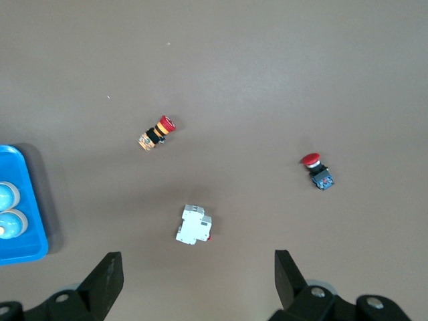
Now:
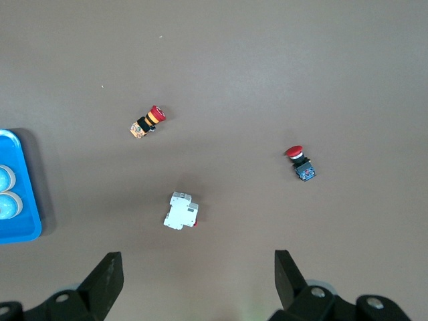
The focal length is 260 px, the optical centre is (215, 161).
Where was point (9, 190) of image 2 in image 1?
[13, 207]
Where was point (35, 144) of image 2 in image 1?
[39, 158]
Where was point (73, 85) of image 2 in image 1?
[78, 96]
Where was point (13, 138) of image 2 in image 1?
[16, 153]
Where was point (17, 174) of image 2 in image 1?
[21, 191]
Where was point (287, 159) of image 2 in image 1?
[303, 167]
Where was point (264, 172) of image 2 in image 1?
[279, 182]
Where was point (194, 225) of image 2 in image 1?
[208, 239]
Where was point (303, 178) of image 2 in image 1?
[321, 187]
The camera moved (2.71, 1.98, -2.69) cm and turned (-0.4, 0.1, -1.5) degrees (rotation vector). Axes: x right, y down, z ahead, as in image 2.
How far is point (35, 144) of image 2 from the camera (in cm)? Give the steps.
Match in image 1: (39, 158)
Lens distortion: small
With the camera's turn undone = (39, 158) rotated by (0.4, -0.1, 1.5) degrees = (38, 152)
Parallax in y = 152 - 144 = 8 px, too small to triangulate
Depth by eye ~ 59.1 cm
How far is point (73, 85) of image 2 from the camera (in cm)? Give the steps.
Match in image 1: (78, 96)
Lens distortion: small
With the camera's turn undone = (78, 96) rotated by (0.4, -0.1, 1.5) degrees = (79, 90)
Parallax in x = 79 - 73 = 6 px, too small to triangulate
Depth by eye ~ 56.6 cm
